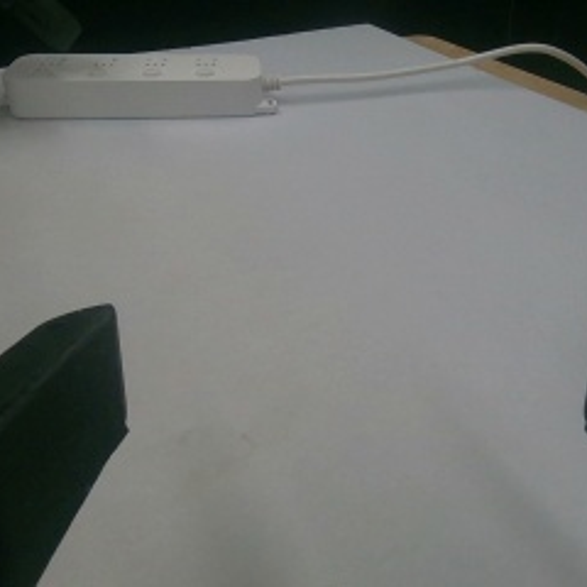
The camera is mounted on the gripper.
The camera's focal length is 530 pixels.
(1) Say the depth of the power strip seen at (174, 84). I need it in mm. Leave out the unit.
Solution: 418
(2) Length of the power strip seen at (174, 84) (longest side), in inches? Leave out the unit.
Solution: 7.8
